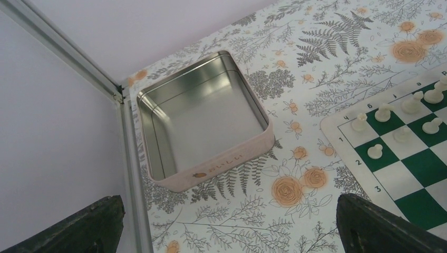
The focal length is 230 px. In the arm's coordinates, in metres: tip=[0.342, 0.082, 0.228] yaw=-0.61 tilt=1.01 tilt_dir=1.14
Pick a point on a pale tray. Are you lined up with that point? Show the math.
Pale tray: at (221, 166)
Going straight down, the gripper lands at: (279, 244)
Error right in the picture ≈ -0.065 m
Error up in the picture ≈ 0.098 m
Picture right, in the arm's axes = (cos(yaw), sin(yaw)) = (cos(-0.61), sin(-0.61)) = (0.820, -0.573)
Picture up, in the arm's axes = (-sin(yaw), cos(yaw)) = (0.573, 0.820)
Move = error right × picture right + error up × picture up = -0.065 × (0.820, -0.573) + 0.098 × (0.573, 0.820) = (0.003, 0.118) m
Goal = tip + move = (0.342, 0.082) + (0.003, 0.118) = (0.345, 0.200) m
Distance to move = √(0.003² + 0.118²) = 0.118 m
Lined up (within 0.02 m)? 0.118 ≥ 0.02, so no
